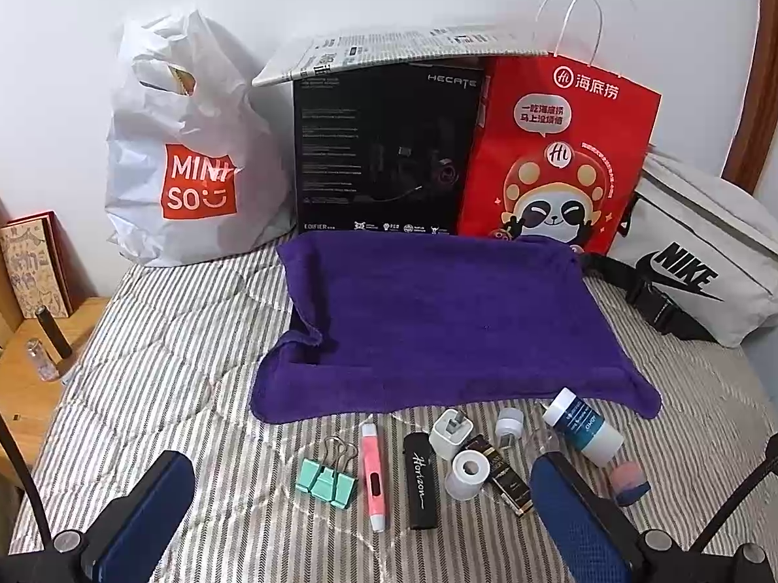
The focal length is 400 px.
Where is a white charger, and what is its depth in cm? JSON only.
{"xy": [452, 429], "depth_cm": 29.8}
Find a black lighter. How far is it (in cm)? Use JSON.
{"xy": [421, 484], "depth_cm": 28.4}
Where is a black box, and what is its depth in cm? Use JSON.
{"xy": [384, 148], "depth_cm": 42.7}
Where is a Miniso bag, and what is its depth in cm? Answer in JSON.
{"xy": [187, 161], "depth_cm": 36.3}
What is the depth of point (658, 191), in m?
0.404
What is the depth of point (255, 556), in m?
0.248
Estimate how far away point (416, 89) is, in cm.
37.3
